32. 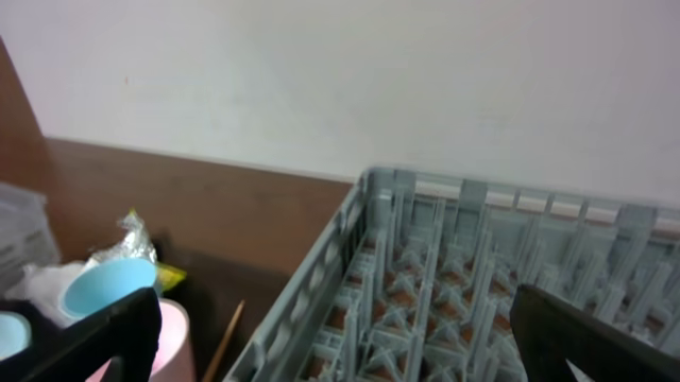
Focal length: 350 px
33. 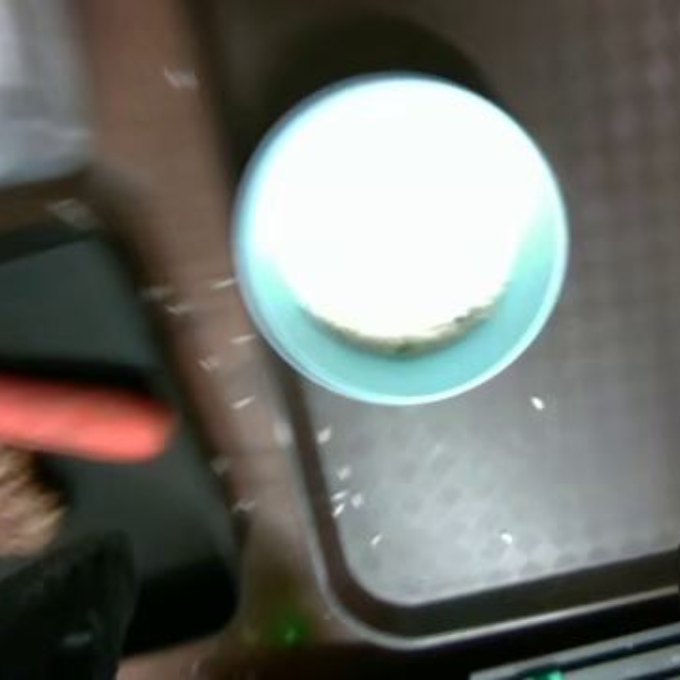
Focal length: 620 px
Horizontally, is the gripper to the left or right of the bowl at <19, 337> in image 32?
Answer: Right.
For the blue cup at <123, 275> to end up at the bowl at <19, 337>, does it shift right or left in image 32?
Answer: Left.
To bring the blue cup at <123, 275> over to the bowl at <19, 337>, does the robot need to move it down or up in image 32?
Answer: Down.
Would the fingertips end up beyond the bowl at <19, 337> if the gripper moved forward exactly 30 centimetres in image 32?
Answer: Yes.
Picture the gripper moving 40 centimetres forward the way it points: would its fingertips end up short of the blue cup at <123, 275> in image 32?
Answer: No.
